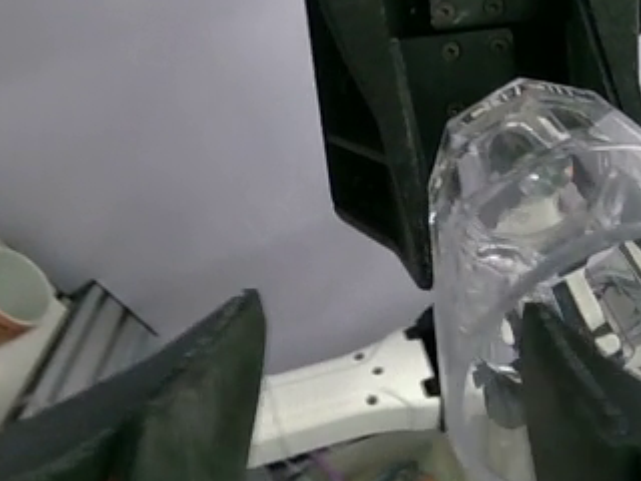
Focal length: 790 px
the depth at pixel (159, 95), in cm? Digits only.
74.9

Pixel (163, 437) — depth, in cm? Digits only.
9.8

How far would I have to move to get from pixel (277, 329) to pixel (163, 437) in a straight line, in cm? Digits only.
79.6

In this picture, how far from the camera is pixel (447, 455), in cm? Digits only.
97.0

Estimate the extra distance from the camera to pixel (277, 329) compared with pixel (253, 335). Measure in cm. Digits only.
74.7

How far is pixel (17, 333) from me, looking through this camera, in cm? Digits only.
62.1

distance from camera to pixel (87, 357), in cm? Digits only.
78.8

